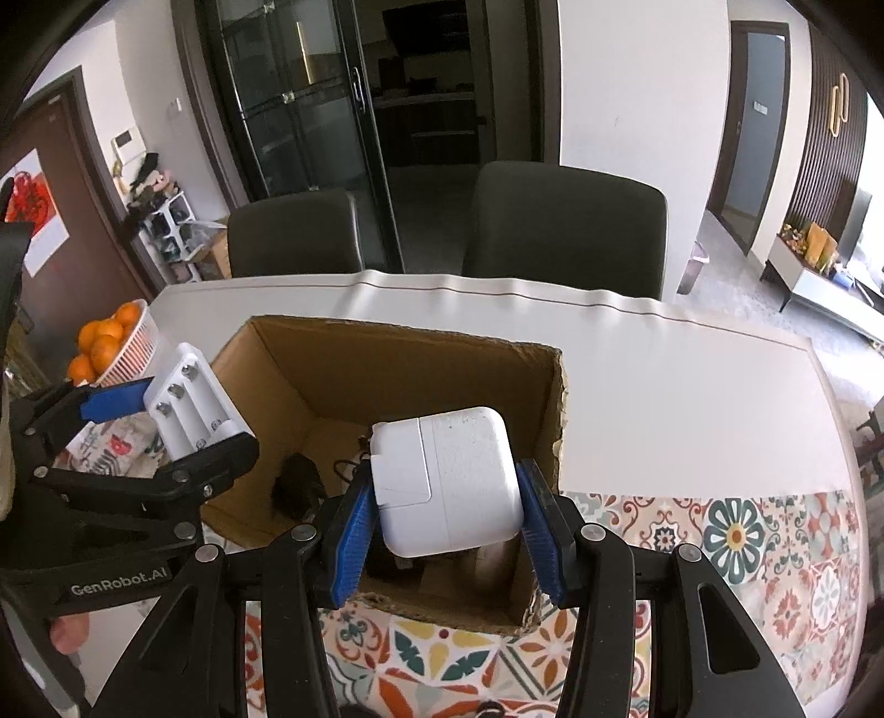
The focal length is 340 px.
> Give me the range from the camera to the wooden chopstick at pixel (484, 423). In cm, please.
Not found.
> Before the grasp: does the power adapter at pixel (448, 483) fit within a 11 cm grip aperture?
Yes.
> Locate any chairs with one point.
(564, 226)
